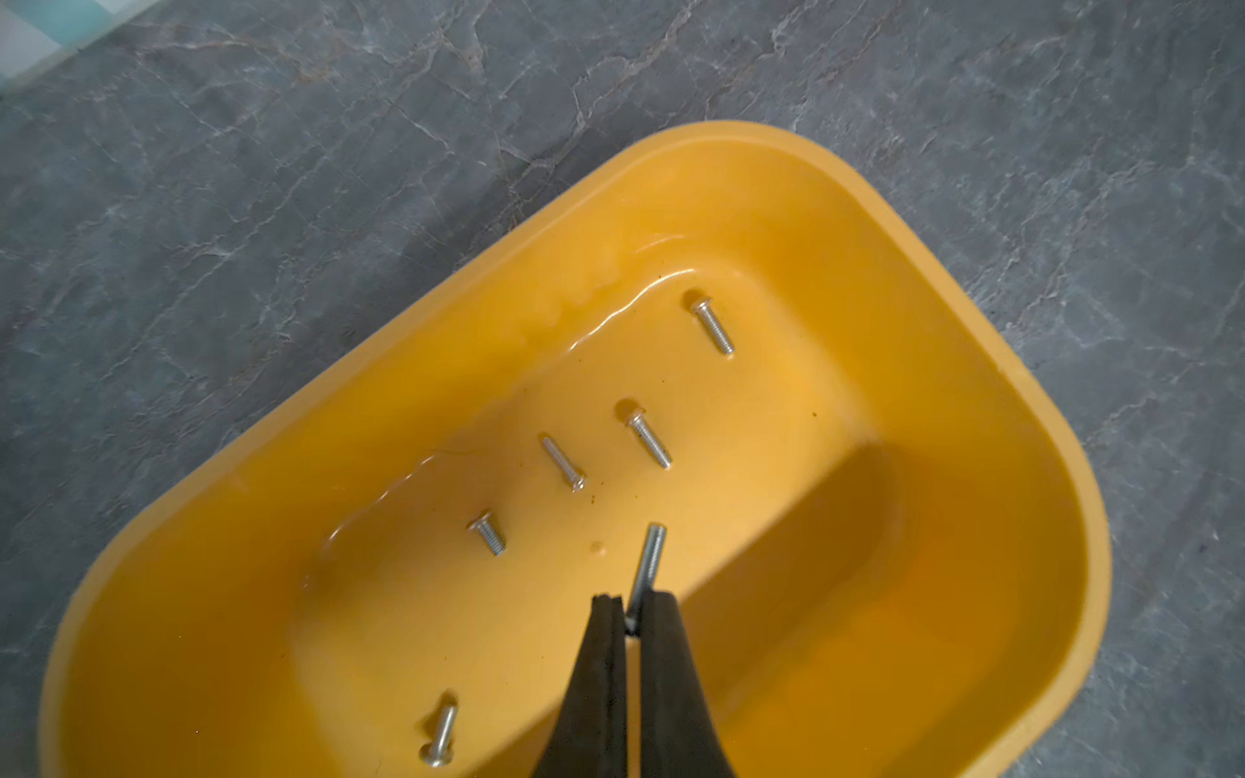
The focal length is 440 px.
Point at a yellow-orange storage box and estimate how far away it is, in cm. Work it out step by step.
Pixel: (996, 377)
Edge pixels: (224, 449), (1081, 449)
Apparent size = 1081 − 224 = 857 px
Actual size ≈ 21.6 cm
Depth = focal length × actual size ÷ apparent size = 440 × 21.6 ÷ 857 = 11.1 cm
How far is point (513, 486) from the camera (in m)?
0.17
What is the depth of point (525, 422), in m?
0.17
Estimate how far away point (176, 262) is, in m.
0.19
